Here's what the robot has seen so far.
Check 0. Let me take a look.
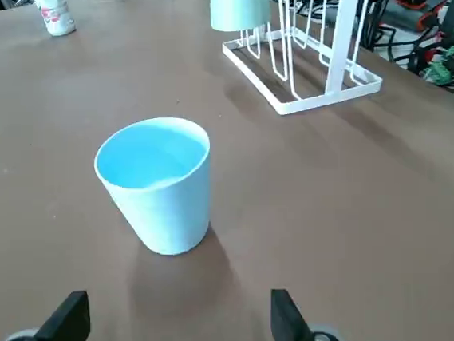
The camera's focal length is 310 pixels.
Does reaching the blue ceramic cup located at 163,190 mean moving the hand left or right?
left
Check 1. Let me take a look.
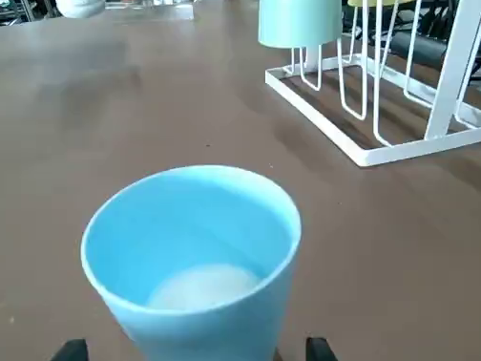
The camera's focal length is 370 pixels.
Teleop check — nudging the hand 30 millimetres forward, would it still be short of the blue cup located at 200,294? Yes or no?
no
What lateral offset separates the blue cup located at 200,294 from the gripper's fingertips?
1 millimetre to the left
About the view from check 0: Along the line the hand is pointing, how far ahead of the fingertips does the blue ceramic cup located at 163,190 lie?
approximately 28 millimetres
